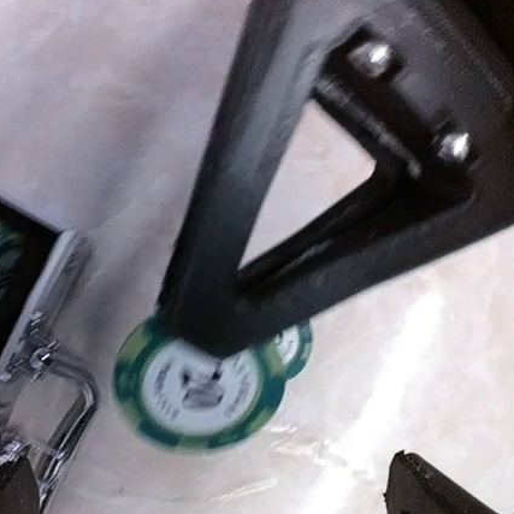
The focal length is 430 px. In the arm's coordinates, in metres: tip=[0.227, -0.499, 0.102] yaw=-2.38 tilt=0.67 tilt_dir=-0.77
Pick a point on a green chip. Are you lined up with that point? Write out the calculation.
Green chip: pixel (191, 401)
Going straight down, the gripper lands at: (215, 430)
Offset right in the picture: about -0.004 m
Offset up in the picture: about 0.022 m
Picture right, in the arm's axes = (cos(yaw), sin(yaw)) = (cos(-2.38), sin(-2.38)) = (-0.724, -0.690)
Picture up, in the arm's axes = (-sin(yaw), cos(yaw)) = (0.690, -0.724)
Move = offset right * picture right + offset up * picture up = -0.004 * (-0.724, -0.690) + 0.022 * (0.690, -0.724) = (0.018, -0.013) m
New position = tip + move = (0.227, -0.499) + (0.018, -0.013) = (0.245, -0.512) m
Distance to move = sqrt(0.018^2 + (-0.013)^2) = 0.022 m
Lined up (within 0.02 m)? 0.022 >= 0.02, so no
